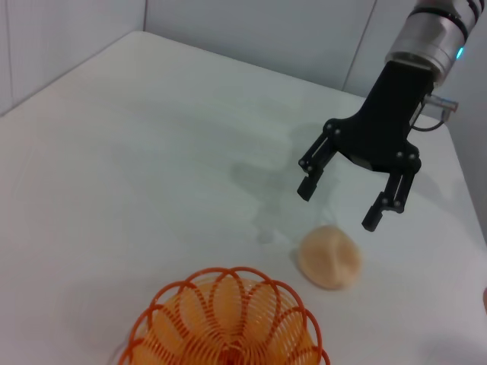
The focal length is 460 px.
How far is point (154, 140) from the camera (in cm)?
57.8
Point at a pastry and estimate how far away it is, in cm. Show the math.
Position in the image: (329, 258)
Edge pixels: (306, 235), (353, 283)
Size in the image = sqrt((353 - 306)^2 + (283 - 235)^2) = 67 px
Real size ≈ 6.3 cm
Distance from the camera = focal length * real size / size in the image = 460 * 6.3 / 67 = 43.3 cm
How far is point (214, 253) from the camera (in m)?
0.446
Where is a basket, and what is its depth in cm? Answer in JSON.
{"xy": [229, 312], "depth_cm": 38.0}
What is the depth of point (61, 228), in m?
0.427
